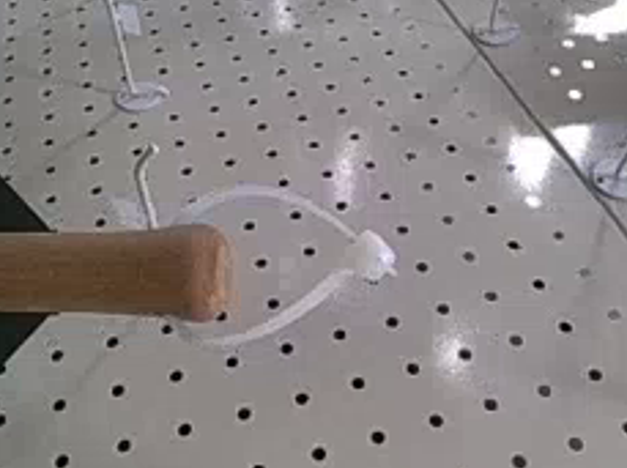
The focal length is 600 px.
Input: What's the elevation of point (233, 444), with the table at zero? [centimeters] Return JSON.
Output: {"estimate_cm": 0.0}
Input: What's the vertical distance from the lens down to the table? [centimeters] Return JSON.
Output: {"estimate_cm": 27.1}
